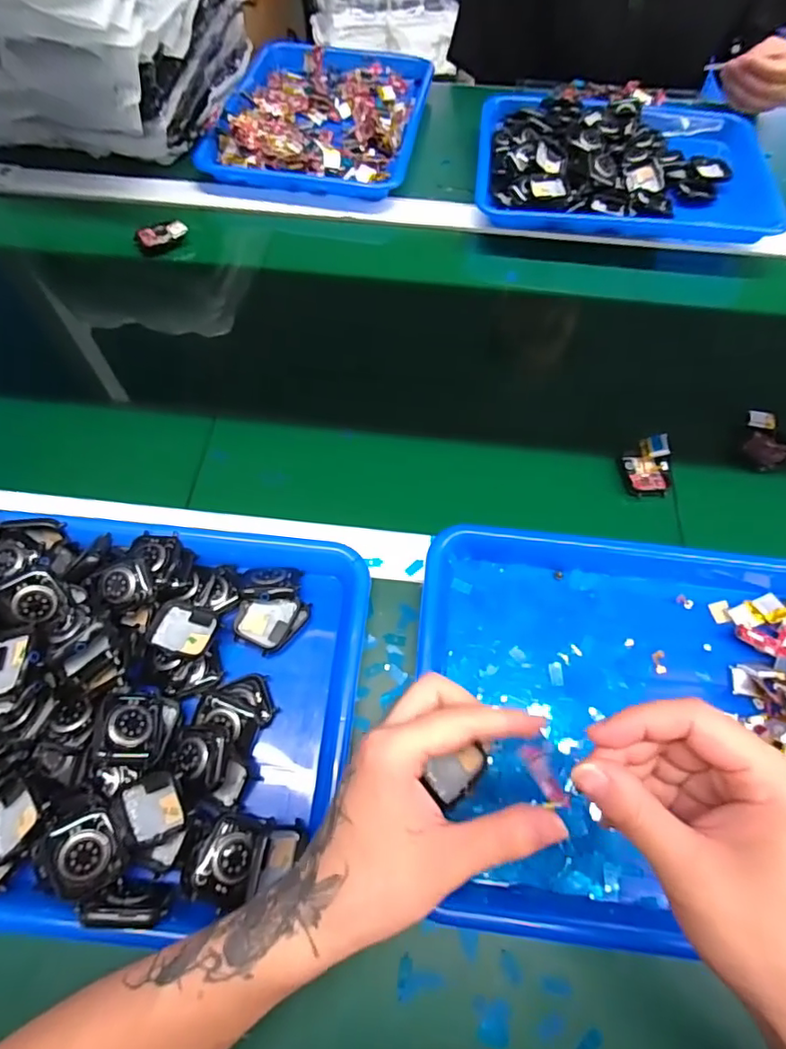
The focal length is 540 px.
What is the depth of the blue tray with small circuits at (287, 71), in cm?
71.0
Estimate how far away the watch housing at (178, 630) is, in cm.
38.1
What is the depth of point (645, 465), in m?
0.46
